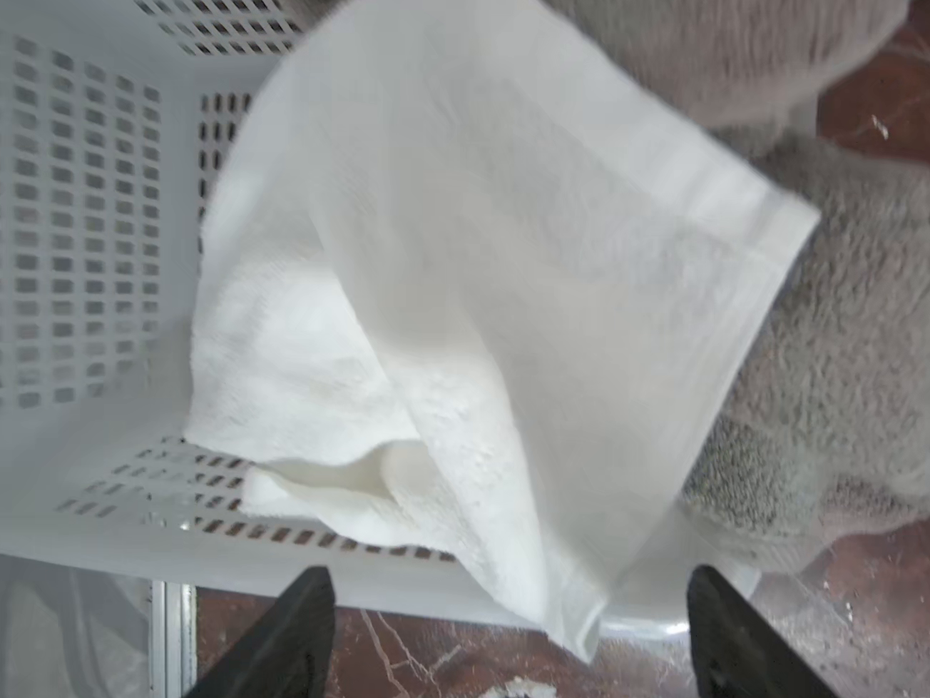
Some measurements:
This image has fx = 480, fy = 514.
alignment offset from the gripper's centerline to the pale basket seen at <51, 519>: 0.194 m to the left; 0.074 m down
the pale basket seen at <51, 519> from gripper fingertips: 0.226 m
